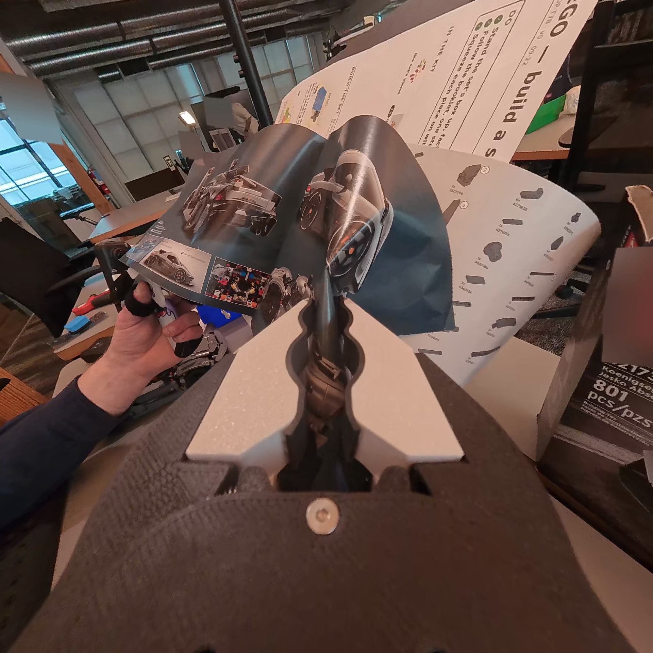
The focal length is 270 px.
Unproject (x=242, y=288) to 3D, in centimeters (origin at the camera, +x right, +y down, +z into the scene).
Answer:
(-8.8, -4.0, 28.8)

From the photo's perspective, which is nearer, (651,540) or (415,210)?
(415,210)

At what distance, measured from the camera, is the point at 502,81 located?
0.158 m

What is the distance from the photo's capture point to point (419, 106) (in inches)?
7.93

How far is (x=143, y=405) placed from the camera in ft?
1.632

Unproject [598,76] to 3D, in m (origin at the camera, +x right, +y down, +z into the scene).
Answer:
(0.654, -0.601, 0.658)

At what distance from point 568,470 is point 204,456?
32.6 cm

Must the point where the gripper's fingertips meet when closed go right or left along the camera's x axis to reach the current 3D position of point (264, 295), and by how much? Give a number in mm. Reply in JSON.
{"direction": "left", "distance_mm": 64}

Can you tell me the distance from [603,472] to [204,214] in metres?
0.434

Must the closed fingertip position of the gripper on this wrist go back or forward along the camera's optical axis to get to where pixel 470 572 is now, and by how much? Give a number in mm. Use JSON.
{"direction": "back", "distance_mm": 109}

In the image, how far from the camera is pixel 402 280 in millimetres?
160

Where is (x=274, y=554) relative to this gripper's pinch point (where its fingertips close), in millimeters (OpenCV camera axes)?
(-9, 52, -108)

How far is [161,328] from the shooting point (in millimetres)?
401

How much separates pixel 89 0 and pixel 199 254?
16.693 ft

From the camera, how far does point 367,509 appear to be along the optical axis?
1.98 inches

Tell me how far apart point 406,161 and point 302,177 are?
14.5 centimetres

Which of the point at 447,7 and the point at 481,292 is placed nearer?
the point at 481,292

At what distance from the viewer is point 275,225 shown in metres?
0.279

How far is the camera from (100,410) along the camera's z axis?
395 millimetres

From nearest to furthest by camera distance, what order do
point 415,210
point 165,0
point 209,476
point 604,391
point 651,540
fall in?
1. point 209,476
2. point 415,210
3. point 604,391
4. point 651,540
5. point 165,0

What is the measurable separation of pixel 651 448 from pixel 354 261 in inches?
9.00

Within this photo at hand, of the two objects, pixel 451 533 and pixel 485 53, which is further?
pixel 485 53

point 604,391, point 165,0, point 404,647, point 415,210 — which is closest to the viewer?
point 404,647

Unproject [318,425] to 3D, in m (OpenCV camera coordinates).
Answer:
(-0.004, 0.053, 0.145)

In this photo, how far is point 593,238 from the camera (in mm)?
160

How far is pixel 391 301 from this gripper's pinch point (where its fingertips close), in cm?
4.0

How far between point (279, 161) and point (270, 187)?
0.026 m
